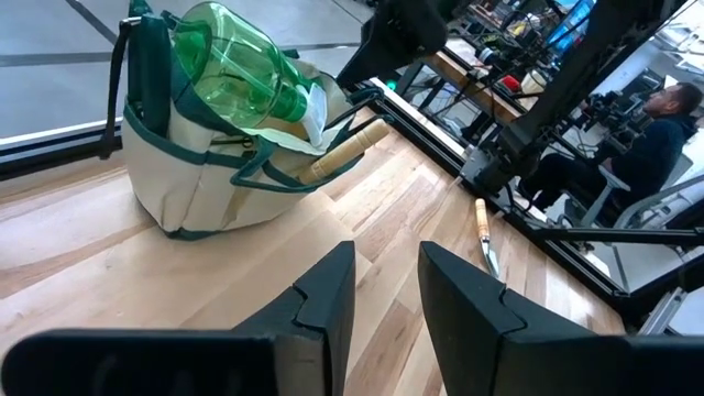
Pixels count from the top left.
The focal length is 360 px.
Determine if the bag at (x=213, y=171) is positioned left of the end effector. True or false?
true
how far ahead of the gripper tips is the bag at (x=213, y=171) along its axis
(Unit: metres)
0.160 m along the approach axis.
